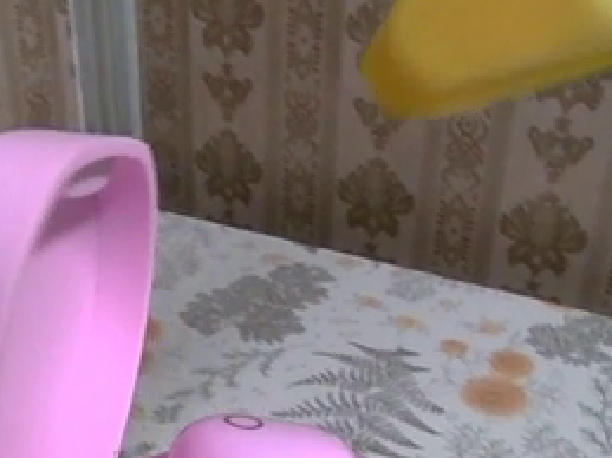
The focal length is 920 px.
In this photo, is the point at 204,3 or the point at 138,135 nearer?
the point at 204,3

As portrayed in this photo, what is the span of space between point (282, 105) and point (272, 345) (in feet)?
0.832

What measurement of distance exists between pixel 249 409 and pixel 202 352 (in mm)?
71

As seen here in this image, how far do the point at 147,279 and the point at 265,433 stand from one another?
2.4 centimetres

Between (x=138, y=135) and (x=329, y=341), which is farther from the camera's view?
(x=138, y=135)

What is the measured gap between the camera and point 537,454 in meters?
0.524

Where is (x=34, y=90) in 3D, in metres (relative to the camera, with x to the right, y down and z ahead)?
(-0.230, -0.115, 0.785)

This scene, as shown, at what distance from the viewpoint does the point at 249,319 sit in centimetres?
64.8

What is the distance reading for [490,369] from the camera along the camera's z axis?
23.68 inches

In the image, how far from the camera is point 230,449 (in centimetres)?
9.0

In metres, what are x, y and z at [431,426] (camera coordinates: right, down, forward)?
(0.074, 0.118, 0.544)

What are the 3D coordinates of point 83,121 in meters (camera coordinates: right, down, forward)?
(-0.204, -0.097, 0.853)

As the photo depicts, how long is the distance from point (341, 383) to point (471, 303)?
0.145 meters

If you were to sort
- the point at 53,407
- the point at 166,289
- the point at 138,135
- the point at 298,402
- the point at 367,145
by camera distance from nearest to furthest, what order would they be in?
the point at 53,407, the point at 298,402, the point at 166,289, the point at 367,145, the point at 138,135

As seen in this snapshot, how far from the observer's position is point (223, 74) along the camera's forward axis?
2.654ft

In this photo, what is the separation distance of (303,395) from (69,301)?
0.483 m

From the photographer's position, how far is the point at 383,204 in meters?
0.787

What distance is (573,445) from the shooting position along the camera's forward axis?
0.532m

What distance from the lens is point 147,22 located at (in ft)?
2.696

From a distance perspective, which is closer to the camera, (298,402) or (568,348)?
(298,402)

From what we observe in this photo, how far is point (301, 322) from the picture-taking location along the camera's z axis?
2.121 feet

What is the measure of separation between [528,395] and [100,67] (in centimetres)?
47.7

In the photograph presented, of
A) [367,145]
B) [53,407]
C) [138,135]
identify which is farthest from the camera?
[138,135]
